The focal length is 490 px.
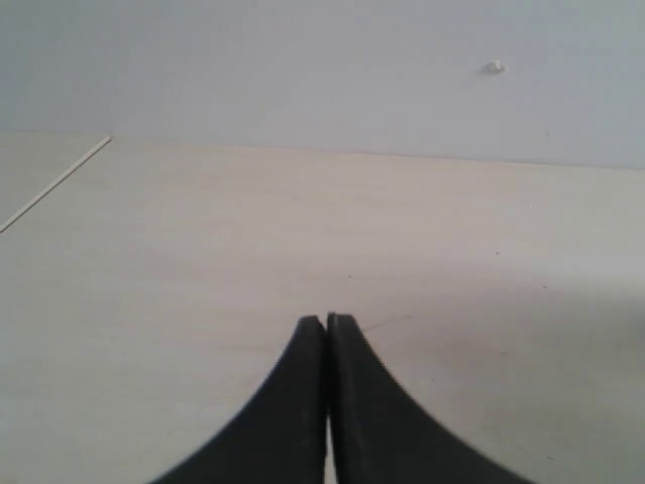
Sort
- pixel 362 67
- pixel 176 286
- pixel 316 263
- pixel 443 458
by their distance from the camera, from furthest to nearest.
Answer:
pixel 362 67 > pixel 316 263 > pixel 176 286 > pixel 443 458

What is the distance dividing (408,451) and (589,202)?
59.9cm

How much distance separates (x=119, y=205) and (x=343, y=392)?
519 mm

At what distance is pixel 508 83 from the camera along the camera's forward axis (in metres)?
0.619

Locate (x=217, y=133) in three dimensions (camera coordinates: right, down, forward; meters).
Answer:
(-0.143, -0.119, 0.685)

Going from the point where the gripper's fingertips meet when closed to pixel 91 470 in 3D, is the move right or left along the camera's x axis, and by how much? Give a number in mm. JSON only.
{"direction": "left", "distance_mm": 135}

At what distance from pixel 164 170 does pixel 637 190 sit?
22.87 inches

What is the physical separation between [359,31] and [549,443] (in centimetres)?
47.1

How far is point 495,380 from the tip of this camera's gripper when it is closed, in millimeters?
274

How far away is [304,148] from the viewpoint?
0.688 m

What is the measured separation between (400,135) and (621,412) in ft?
1.391

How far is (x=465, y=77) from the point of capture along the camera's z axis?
2.029ft

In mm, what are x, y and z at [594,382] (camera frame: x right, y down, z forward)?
(192, 115, 353)

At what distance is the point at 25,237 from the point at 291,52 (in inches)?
14.16

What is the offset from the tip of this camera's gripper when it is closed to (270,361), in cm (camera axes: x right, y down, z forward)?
(-3.8, 7.1, 24.3)

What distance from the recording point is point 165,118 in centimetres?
67.8

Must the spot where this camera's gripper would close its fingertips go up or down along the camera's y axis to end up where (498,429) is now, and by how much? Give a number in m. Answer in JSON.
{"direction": "down", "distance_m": 0.101}

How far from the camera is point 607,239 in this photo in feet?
1.679

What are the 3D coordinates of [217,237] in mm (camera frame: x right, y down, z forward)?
(-104, 18, 498)

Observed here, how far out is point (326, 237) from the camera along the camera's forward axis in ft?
1.650

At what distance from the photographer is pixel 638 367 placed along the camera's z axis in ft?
1.200

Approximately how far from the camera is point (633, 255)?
0.488 m

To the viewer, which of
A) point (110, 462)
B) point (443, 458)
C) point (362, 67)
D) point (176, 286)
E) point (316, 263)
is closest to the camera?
point (443, 458)

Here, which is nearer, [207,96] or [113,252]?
[113,252]

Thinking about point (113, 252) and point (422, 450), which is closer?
point (422, 450)

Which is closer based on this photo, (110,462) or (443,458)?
(443,458)

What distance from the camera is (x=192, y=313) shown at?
15.89 inches
